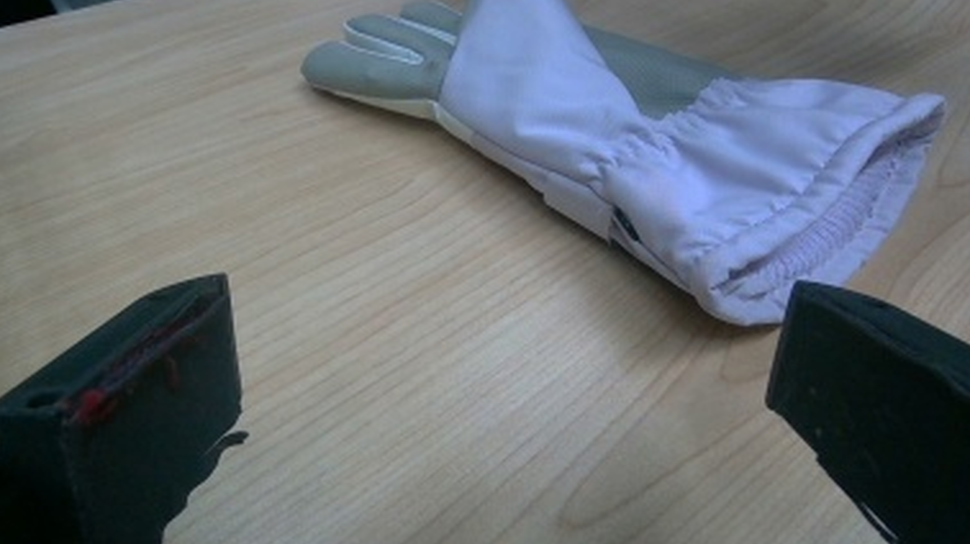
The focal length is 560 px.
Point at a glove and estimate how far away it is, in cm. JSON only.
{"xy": [745, 178], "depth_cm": 16.0}
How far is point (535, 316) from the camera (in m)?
0.164
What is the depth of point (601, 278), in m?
0.174
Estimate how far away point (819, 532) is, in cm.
11.7
